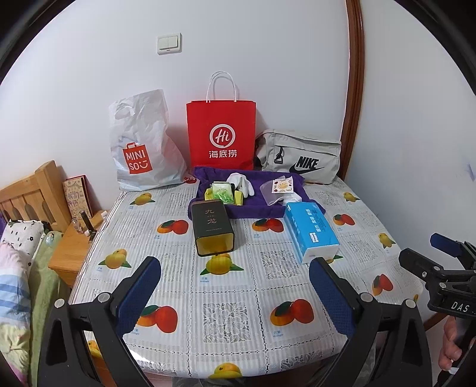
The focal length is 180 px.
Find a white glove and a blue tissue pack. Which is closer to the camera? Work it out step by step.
White glove: pixel (242, 182), depth ~ 53.5 cm
Blue tissue pack: pixel (311, 229), depth ~ 37.9 cm
Depths: 37.9 < 53.5
Closer to the camera: blue tissue pack
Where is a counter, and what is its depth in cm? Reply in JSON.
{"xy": [225, 312], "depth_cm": 28.5}
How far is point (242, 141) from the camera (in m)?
0.603
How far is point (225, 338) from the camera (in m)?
0.245
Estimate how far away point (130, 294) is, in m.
0.071
